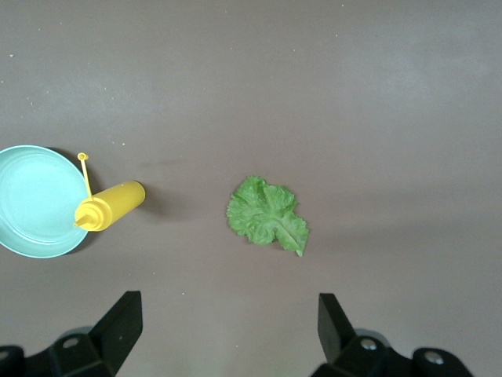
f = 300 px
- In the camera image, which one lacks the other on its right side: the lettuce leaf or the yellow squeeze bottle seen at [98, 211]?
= the lettuce leaf
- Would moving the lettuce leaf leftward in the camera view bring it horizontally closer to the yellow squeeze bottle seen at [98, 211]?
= yes
